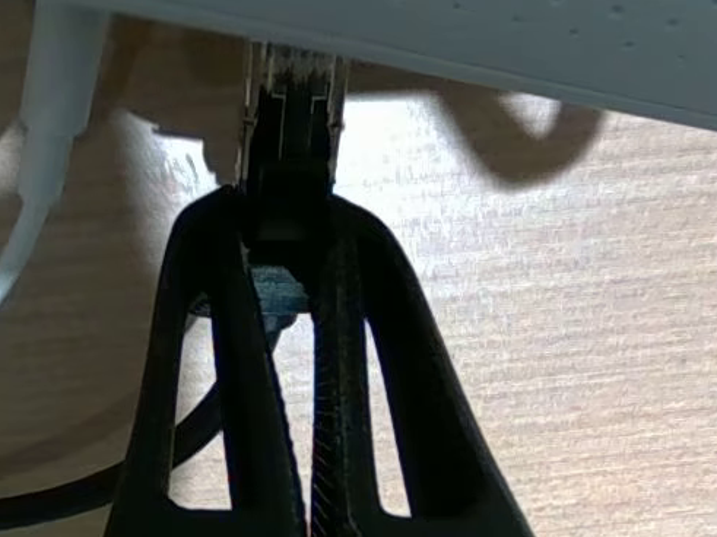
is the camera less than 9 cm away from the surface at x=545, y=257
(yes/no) no
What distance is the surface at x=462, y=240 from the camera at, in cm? 16 cm
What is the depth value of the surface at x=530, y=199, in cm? 15 cm
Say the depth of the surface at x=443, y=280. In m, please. 0.16 m
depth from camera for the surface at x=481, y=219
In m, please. 0.15 m
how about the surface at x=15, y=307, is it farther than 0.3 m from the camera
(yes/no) no
